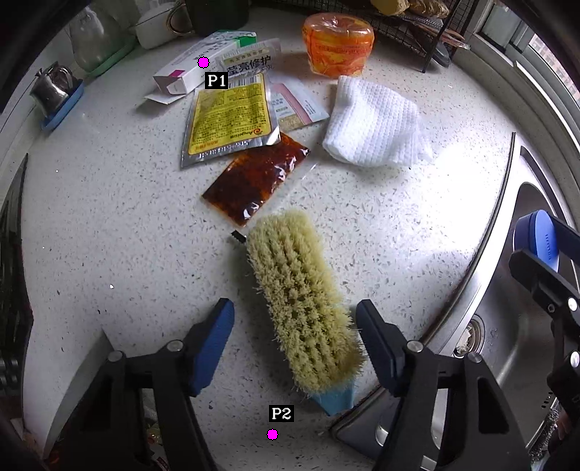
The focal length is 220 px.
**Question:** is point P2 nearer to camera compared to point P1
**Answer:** Yes

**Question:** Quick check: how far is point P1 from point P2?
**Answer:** Approximately 29.6 cm

